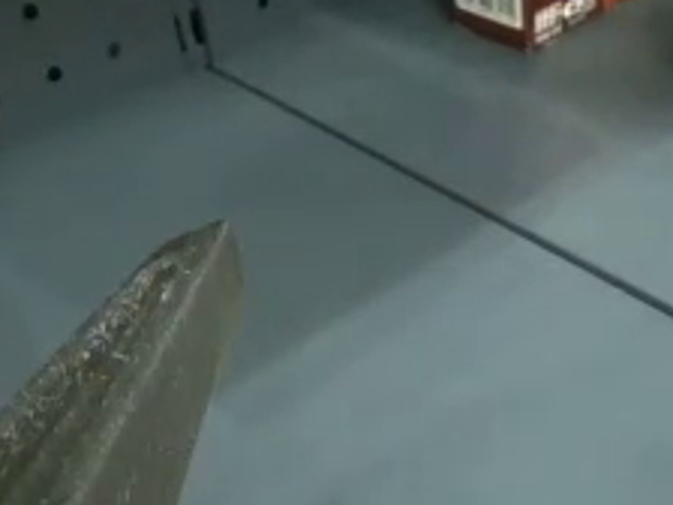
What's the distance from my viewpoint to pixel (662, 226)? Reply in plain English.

27.7cm from the camera.

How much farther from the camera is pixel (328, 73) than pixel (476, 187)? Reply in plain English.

6.7cm farther.

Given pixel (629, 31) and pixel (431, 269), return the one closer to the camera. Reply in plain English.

Pixel (431, 269) sits closer.

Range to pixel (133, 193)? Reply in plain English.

It's roughly 32.4cm from the lens.

